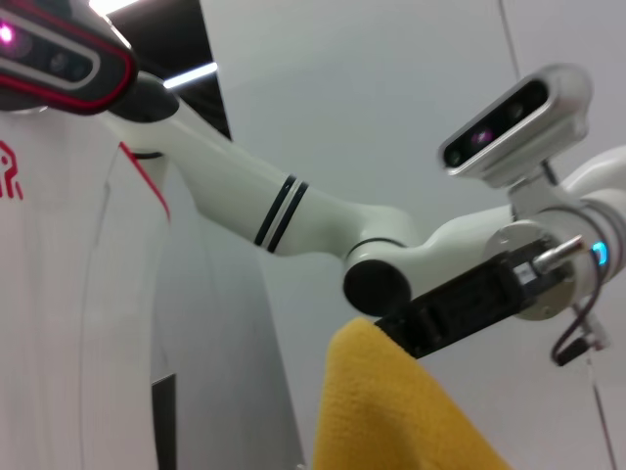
Distance from point <128, 360> to point <58, 23> (mm)?
198
Distance from camera: which is greater, point <575, 26> or point <87, 143>?
point <575, 26>
Work out how far point <593, 434> is from the camera's viewpoint. Use mm.
715
Work out how far point <183, 349> is from the camera's viewpoint. Use mm.
2297
Any idea how far point <593, 434> is from point <183, 349> (mm)?
1808
